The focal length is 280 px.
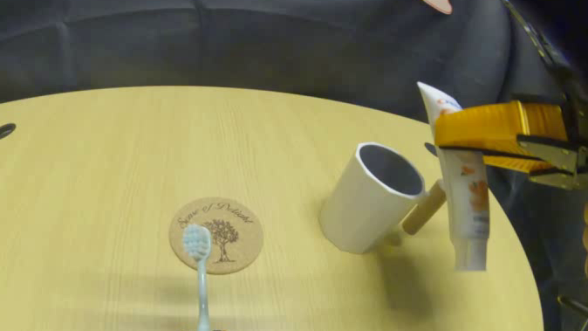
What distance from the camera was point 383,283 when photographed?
272 mm

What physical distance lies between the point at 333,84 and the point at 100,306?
0.673 meters

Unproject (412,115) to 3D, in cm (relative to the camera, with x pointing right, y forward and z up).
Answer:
(35.1, 74.4, 17.5)

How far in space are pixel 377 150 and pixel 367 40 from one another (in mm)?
468

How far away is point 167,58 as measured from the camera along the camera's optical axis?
0.547m

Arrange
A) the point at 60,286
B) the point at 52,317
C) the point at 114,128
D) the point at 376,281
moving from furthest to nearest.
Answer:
the point at 114,128
the point at 376,281
the point at 60,286
the point at 52,317

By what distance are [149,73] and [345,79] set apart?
1.514 ft

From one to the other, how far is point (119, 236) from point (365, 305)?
26.2 cm

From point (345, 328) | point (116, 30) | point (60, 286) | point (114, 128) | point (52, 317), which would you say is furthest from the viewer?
point (116, 30)

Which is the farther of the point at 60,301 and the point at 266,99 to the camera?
the point at 266,99

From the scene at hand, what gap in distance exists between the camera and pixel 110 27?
18.16 inches

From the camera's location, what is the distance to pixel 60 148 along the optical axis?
0.296 meters

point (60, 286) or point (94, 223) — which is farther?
point (94, 223)

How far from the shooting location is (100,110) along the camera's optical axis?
0.397m

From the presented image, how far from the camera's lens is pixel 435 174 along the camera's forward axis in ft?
1.735

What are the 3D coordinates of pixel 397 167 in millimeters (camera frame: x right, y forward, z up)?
(115, 291, 3)

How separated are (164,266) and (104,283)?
5.9 centimetres

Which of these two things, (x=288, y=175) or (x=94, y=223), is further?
(x=288, y=175)

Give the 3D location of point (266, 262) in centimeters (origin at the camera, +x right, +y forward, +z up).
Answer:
(-2.3, 25.0, -10.5)

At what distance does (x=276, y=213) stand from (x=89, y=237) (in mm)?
204

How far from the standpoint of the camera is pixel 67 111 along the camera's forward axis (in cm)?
38.2

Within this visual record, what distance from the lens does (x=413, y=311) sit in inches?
9.98

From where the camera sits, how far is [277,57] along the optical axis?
1.978 feet
